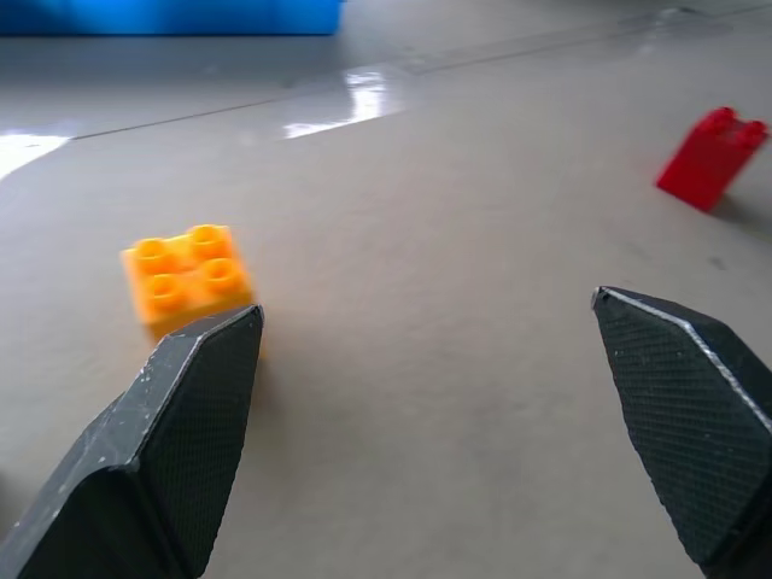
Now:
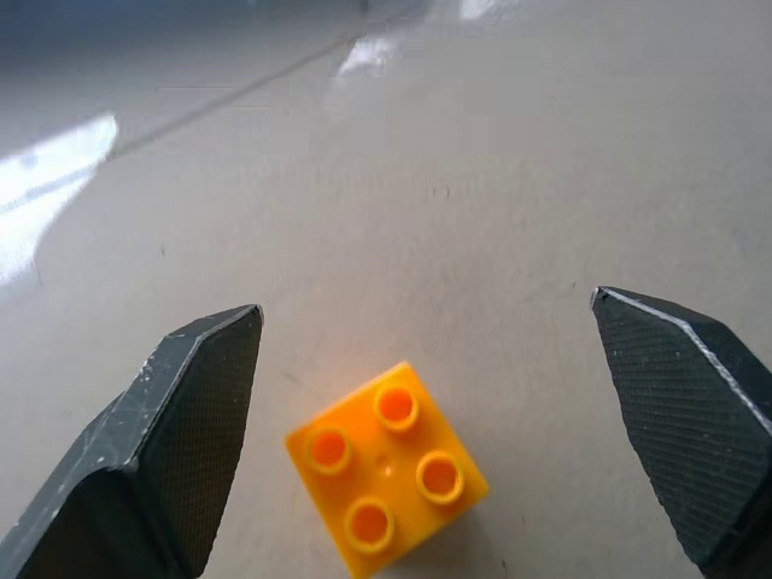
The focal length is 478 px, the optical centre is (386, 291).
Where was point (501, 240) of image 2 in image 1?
[356, 204]
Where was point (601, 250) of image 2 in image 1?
[423, 215]
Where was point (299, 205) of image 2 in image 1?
[223, 171]
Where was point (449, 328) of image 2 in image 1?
[304, 242]
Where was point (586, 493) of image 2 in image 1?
[369, 330]
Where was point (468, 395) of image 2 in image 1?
[304, 274]
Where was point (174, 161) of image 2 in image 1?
[145, 139]
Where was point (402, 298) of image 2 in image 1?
[277, 224]
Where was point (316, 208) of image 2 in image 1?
[234, 173]
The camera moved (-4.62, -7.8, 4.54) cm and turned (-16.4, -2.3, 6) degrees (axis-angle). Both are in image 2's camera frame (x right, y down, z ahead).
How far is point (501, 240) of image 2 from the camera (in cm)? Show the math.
In image 1: (356, 204)
Lens distortion: small
Corrected for the turn = (356, 204) rotated by (16.4, 2.3, -6) degrees = (356, 54)
Parallax in y = 54 - 240 = -186 px
Pixels from centre = 54 - 291 = -237 px
Depth = (focal length · move down - pixels from centre · move ahead) / parallax = (478 · (-7.8) - (-237) · 4.54) / (-186) = (-3728.4 - (-1075.98)) / (-186) = -2652.42 / (-186) = 14.3 cm
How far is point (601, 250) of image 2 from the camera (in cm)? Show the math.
In image 1: (423, 215)
Lens distortion: small
Corrected for the turn = (423, 215) rotated by (16.4, 2.3, -6) degrees = (430, 58)
Parallax in y = 58 - 250 = -192 px
Pixels from centre = 58 - 291 = -233 px
Depth = (focal length · move down - pixels from centre · move ahead) / parallax = (478 · (-7.8) - (-233) · 4.54) / (-192) = (-3728.4 - (-1057.82)) / (-192) = -2670.58 / (-192) = 13.9 cm
